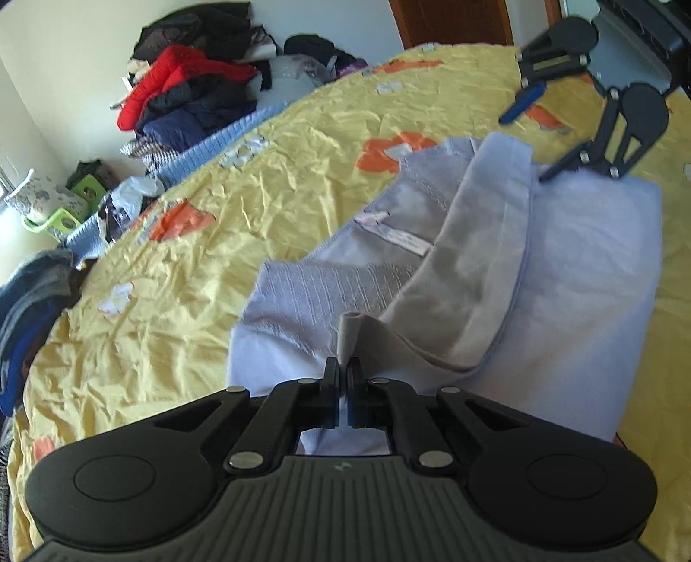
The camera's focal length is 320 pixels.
The estimated depth of the spot at pixel <244, 111> from the camera is 130.0cm.
The spot at pixel <514, 250> appears at a camera distance of 19.4cm.
The spot at pixel <264, 378> is at a depth of 20.2cm.
Looking through the camera, the spot at pixel <414, 61> is about 60.7cm away.
The depth of the spot at pixel <569, 266> is 18.0cm.
When the spot at pixel <98, 147> and the spot at pixel <276, 275> are compared by distance to the camera, the closer is the spot at pixel <276, 275>.
The distance separating the spot at pixel <244, 111> and the spot at pixel <514, 250> is roughly 146.9cm.
Measured in 3D, the distance from the spot at pixel <414, 61> to the spot at pixel <276, 275> is 66.4cm.
